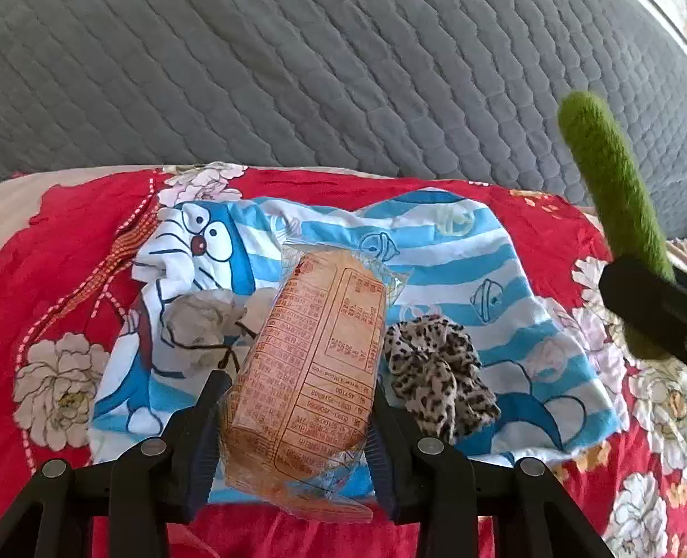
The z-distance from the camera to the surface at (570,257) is 37.3 centimetres.
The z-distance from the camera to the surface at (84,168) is 41.8 centimetres.
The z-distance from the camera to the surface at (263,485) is 8.5 centimetres.
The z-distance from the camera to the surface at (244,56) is 39.7 centimetres.
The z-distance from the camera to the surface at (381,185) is 44.3 centimetres.
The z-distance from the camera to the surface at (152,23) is 33.3 centimetres.
